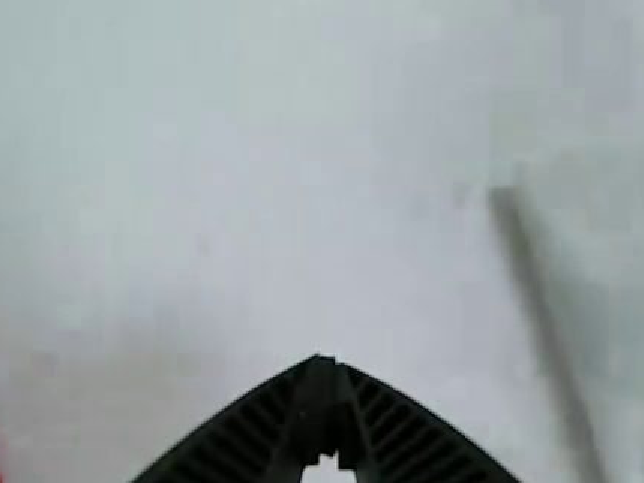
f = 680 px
> At what distance from the camera does the spot at (x=128, y=77) appear in inches?
10.9 inches or so.
> Is the spot at (x=36, y=95) nearer the camera than the spot at (x=377, y=419), or is it the reverse?
The spot at (x=377, y=419) is in front.
> Need depth of the spot at (x=401, y=173) from the camera. Answer in inches.
Around 9.5 inches.
> Am I right that the spot at (x=514, y=314) is closer to the camera than the spot at (x=422, y=92), or not? Reply YES or NO.
YES
> How much is the distance from the spot at (x=434, y=296) to the spot at (x=128, y=77) in inches?
Roughly 5.9 inches in a straight line.
> What distance separates the spot at (x=434, y=296) from the camera in inches?
Depth: 8.8 inches.
